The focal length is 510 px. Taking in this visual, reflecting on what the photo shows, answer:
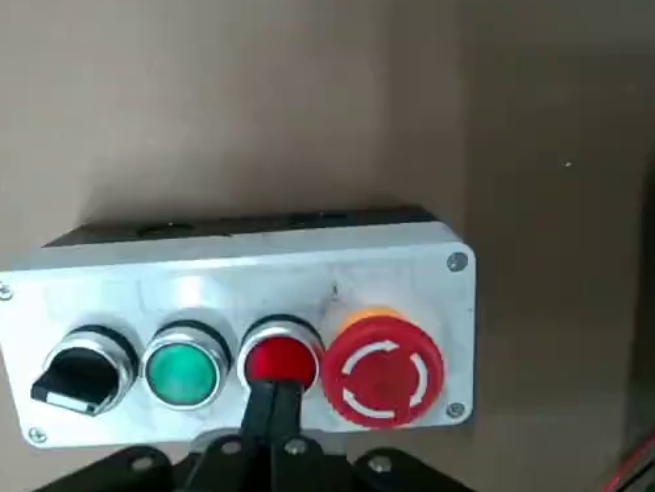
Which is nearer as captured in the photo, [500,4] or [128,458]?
[128,458]

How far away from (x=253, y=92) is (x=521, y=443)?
0.222 metres

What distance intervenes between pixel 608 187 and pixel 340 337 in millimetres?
152

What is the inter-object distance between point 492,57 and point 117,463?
8.05 inches

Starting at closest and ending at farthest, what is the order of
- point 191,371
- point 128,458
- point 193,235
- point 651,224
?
point 128,458, point 191,371, point 193,235, point 651,224

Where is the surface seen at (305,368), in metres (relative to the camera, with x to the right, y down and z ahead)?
(-0.008, 0.041, 0.169)

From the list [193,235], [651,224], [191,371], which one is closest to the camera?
[191,371]

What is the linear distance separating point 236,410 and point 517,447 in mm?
169

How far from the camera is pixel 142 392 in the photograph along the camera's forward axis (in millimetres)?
177

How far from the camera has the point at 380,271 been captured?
0.174m

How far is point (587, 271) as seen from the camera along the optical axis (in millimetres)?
245

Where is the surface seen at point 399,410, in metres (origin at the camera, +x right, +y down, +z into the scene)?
(0.023, 0.053, 0.164)

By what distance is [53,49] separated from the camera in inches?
8.35

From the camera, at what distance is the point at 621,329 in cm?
25.4

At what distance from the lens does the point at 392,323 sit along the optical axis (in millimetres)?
161

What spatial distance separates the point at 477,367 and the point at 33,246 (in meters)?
0.224

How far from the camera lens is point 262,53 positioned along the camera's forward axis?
0.216 m

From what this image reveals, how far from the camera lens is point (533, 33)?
21.7 centimetres

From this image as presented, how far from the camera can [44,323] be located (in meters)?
0.176

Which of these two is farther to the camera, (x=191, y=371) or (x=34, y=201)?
(x=34, y=201)

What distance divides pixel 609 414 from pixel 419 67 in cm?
20.0

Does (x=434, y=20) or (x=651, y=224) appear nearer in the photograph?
(x=434, y=20)

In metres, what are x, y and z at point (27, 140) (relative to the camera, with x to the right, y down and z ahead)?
(-0.135, -0.047, 0.222)
